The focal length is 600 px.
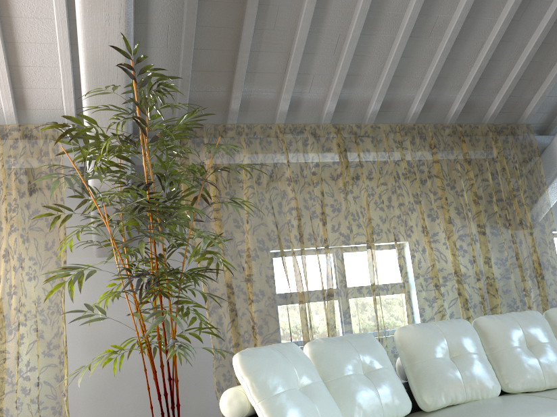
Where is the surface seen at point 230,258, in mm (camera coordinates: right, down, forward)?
(-856, 895, 10852)

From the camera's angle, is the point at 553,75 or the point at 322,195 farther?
the point at 322,195

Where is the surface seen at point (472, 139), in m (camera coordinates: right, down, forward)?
(3.39, -1.21, 10.38)

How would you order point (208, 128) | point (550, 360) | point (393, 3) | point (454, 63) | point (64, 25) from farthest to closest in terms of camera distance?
point (208, 128) > point (454, 63) > point (393, 3) > point (64, 25) > point (550, 360)

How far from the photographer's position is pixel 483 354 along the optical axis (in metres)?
3.06

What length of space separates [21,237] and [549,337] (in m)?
10.1

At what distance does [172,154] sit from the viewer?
4.06 m

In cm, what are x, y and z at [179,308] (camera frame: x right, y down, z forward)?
(-59, 60, 359)

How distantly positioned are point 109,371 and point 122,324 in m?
0.40

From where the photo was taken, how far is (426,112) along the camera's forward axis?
560 centimetres

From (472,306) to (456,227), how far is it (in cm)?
140

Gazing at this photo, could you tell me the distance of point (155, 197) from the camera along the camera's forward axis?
3041 mm

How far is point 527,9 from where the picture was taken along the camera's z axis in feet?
16.0

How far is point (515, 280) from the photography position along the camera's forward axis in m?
10.3

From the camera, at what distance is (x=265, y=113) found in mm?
5183

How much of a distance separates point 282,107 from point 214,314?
592cm

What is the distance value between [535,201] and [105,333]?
8.28 m

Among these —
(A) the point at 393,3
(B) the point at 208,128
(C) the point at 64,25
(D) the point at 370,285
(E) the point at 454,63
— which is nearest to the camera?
(C) the point at 64,25

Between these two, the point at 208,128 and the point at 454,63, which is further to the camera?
the point at 208,128

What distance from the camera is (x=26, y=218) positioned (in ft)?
36.3

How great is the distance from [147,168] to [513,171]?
907 centimetres

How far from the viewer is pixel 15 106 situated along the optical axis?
15.1 feet
